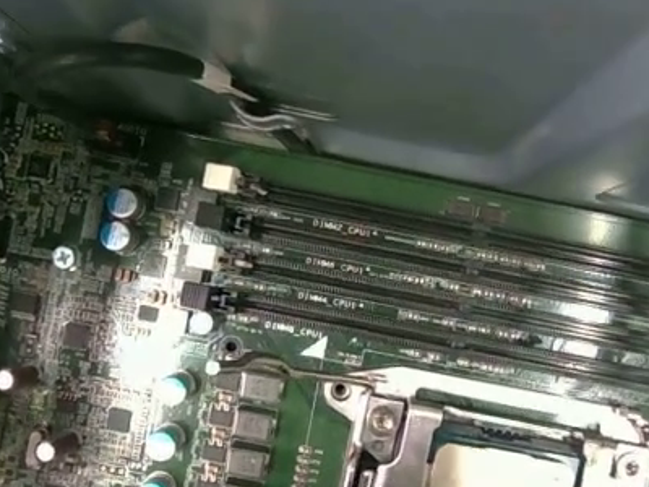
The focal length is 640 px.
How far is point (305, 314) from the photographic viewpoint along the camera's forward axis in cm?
17.9

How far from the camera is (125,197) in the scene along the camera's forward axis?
0.174 meters

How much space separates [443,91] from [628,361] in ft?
0.335

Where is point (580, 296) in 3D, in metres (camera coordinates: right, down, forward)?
(0.072, 0.015, 0.177)

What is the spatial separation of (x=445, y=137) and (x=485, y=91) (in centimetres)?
4.0

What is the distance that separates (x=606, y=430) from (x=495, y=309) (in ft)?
0.153

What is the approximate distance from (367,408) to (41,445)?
8.7 cm

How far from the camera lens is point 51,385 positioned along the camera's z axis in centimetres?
17.9

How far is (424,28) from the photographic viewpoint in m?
0.098

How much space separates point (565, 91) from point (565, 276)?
0.082m

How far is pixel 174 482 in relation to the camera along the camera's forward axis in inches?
6.96

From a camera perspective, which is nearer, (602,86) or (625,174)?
(602,86)

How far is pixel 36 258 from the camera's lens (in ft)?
0.597

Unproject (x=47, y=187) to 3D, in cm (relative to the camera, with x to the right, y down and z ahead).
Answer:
(-7.8, -1.6, 18.3)

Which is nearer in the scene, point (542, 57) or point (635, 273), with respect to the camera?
point (542, 57)

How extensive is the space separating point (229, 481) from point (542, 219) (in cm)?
11.3

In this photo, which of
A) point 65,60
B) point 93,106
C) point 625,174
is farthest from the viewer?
point 93,106

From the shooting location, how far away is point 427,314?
0.178 metres

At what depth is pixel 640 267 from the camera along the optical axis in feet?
0.580

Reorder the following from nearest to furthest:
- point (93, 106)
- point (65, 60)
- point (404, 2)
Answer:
1. point (404, 2)
2. point (65, 60)
3. point (93, 106)

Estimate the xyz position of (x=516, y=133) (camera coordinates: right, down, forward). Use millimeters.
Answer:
(42, -24, 139)

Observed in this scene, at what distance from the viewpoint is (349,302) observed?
0.179 m

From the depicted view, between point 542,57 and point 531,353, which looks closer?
point 542,57
